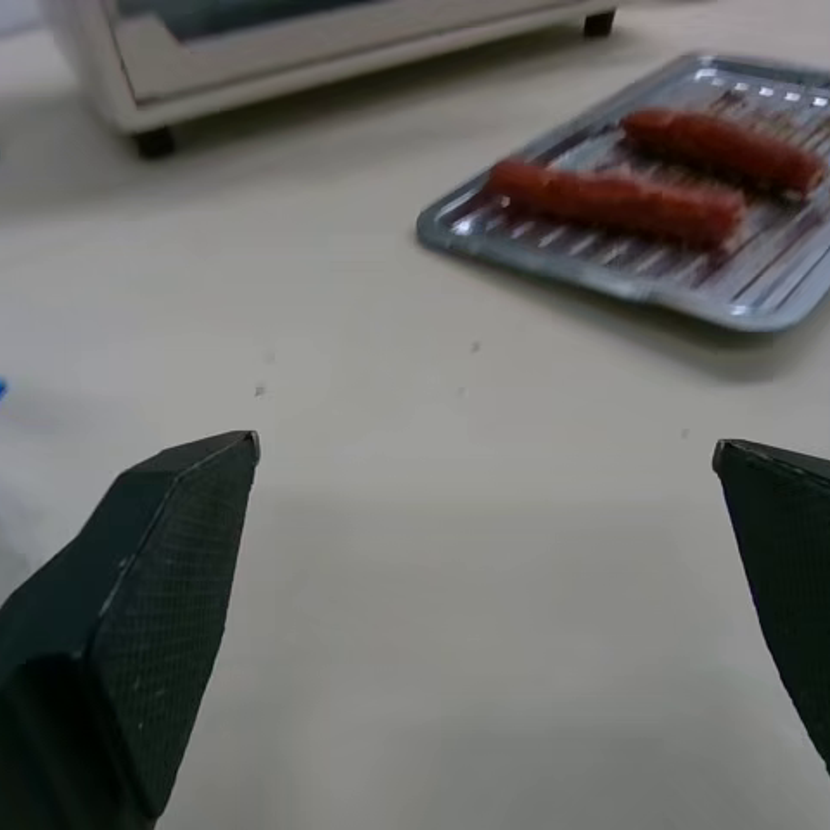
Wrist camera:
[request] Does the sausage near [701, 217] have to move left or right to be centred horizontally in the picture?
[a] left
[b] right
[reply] [a] left
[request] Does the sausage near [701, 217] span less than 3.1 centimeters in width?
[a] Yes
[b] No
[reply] [a] Yes
